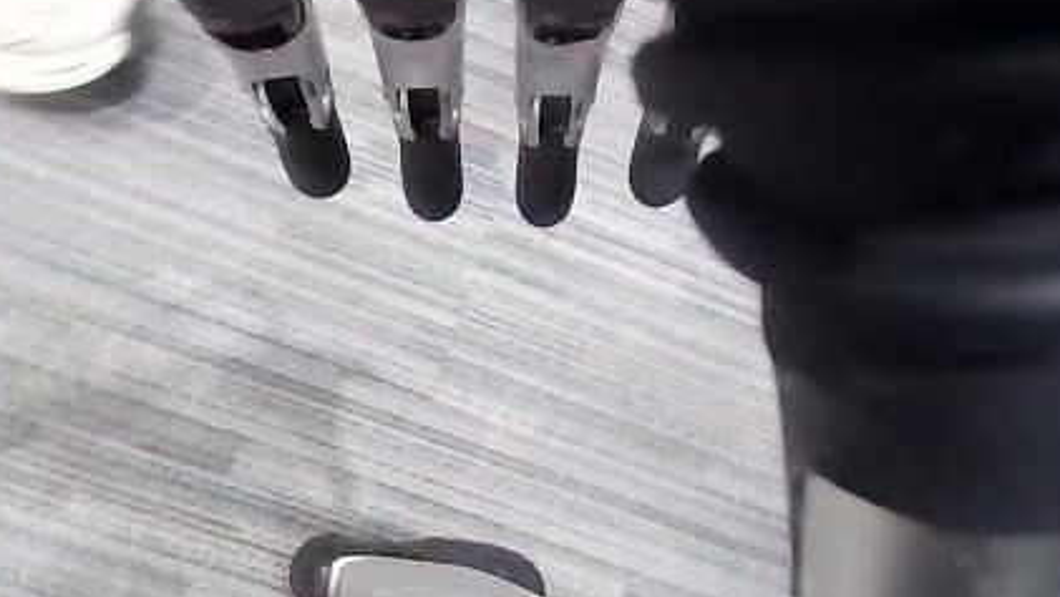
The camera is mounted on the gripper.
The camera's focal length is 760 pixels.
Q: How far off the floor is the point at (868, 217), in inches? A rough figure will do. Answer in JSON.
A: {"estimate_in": 22}
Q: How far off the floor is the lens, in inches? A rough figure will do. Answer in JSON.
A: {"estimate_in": 24}
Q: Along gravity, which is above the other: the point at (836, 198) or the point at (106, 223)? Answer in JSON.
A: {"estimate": "point at (836, 198)"}
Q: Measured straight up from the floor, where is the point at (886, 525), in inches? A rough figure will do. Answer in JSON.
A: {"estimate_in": 21}
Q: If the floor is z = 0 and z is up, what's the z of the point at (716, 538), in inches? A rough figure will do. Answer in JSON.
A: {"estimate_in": 0}
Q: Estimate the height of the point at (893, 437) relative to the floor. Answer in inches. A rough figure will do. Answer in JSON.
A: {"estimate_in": 22}
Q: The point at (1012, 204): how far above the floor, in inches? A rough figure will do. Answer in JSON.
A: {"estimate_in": 22}
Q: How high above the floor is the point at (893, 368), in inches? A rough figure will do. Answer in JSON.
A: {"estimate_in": 22}
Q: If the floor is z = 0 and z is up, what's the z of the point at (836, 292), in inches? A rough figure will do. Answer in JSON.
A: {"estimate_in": 22}
